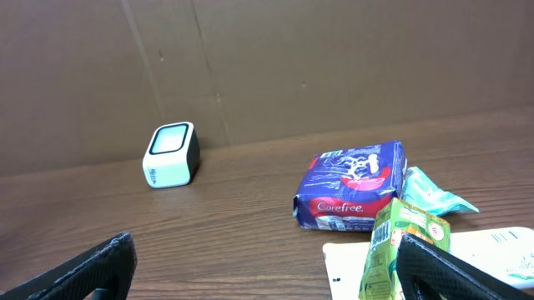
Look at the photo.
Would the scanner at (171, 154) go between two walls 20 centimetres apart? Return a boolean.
True
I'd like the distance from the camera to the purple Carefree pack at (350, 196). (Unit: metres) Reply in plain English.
The range from the camera to the purple Carefree pack at (350, 196) is 0.303 metres.
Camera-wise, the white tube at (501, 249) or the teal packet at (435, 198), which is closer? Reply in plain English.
Of the two, the white tube at (501, 249) and the teal packet at (435, 198), the one nearest the camera is the white tube.
